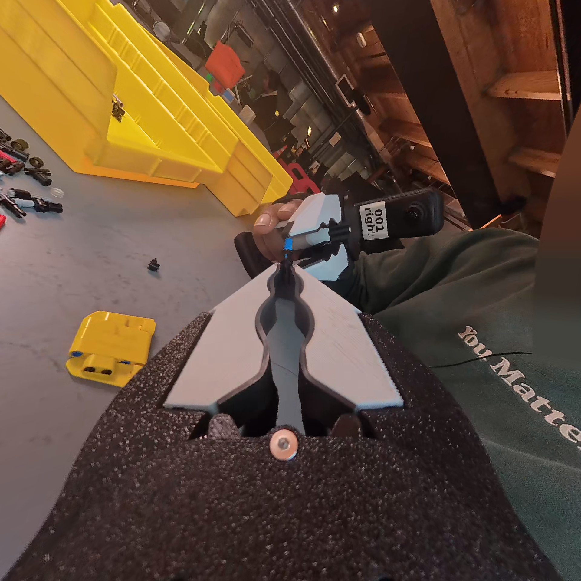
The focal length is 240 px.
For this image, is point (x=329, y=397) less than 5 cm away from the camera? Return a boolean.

false

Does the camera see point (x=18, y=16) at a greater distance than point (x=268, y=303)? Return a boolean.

true

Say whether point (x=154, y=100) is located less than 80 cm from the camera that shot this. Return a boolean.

true

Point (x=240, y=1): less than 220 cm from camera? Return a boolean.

false

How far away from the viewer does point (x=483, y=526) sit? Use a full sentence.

The distance from the camera to point (x=483, y=526) comes out to 4.1 cm.

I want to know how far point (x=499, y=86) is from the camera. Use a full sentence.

The distance from the camera to point (x=499, y=86) is 318.2 cm.

